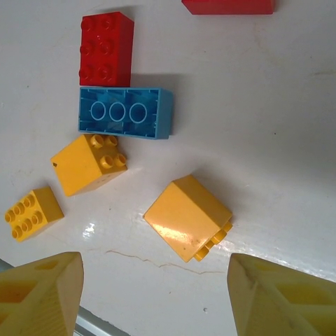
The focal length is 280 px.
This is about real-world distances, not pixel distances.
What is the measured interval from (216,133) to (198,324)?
0.135m

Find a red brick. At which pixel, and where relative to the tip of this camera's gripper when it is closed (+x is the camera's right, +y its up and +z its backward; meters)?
[106, 48], offset (-0.037, 0.114, -0.087)

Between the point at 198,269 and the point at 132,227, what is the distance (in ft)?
0.189

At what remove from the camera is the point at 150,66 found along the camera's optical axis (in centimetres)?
19.2

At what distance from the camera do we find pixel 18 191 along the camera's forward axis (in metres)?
0.264

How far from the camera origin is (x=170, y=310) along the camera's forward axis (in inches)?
8.08

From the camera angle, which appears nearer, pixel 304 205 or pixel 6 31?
pixel 304 205

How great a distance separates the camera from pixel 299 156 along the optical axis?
0.524 ft

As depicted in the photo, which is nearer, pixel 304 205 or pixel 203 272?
pixel 304 205

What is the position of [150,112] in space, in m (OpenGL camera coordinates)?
(-0.011, 0.035, -0.173)

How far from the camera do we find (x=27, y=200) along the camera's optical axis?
23.0cm

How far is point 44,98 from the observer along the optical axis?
23.6 centimetres

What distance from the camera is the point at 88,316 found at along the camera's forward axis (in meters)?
0.241

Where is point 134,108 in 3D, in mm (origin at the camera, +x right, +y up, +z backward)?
(-22, 39, -177)

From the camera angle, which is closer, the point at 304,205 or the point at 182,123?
the point at 304,205

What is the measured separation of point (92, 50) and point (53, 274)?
0.523 ft

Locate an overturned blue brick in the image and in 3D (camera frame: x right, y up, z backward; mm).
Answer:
(124, 112), at (-29, 37, -183)

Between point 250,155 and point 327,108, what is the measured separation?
0.155 feet

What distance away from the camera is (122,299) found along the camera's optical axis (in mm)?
223

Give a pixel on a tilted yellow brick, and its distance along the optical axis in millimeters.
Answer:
[188,217], 157 millimeters
